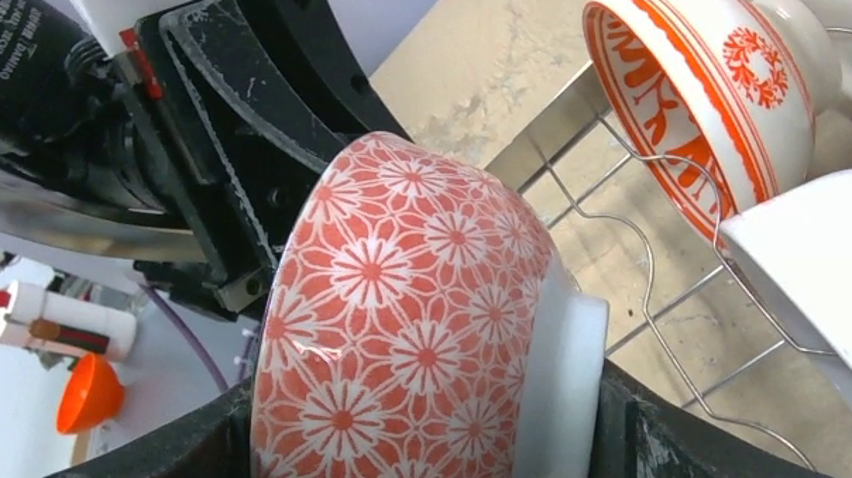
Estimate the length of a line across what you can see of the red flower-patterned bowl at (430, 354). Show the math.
Real span ~ 6.2 cm
Opposite edges: (260, 359), (596, 405)
Apparent span = sqrt((596 - 260)**2 + (405 - 359)**2) = 339 px
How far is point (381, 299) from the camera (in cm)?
10.2
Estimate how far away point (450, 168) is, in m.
0.123
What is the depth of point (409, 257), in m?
0.105
